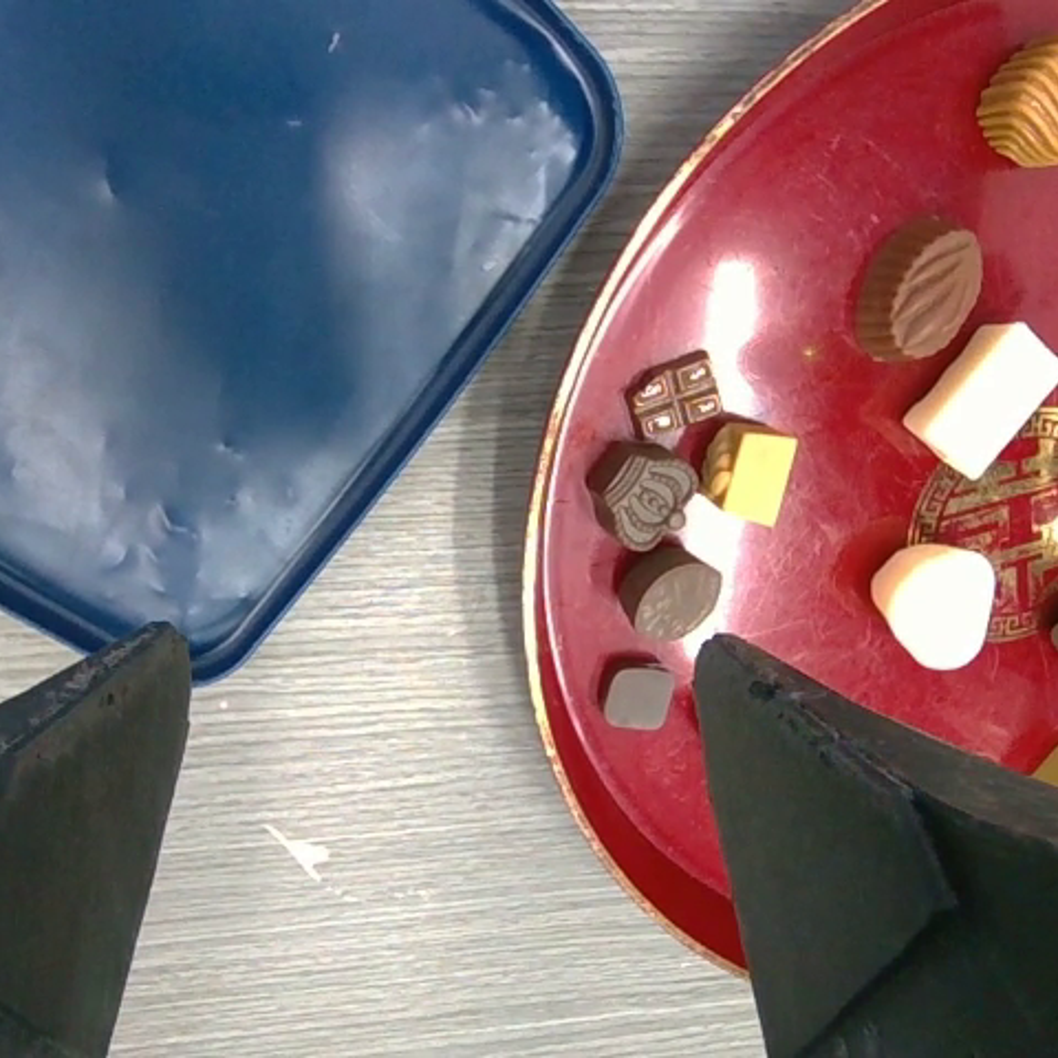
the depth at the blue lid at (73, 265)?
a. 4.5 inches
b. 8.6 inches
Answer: b. 8.6 inches
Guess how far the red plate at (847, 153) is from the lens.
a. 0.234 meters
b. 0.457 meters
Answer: a. 0.234 meters
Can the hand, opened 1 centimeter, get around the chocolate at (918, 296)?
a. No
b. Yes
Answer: a. No
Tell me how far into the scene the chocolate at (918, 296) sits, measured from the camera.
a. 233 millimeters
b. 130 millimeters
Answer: a. 233 millimeters
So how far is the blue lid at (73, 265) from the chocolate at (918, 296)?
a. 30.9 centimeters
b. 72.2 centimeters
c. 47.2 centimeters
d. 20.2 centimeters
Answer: d. 20.2 centimeters
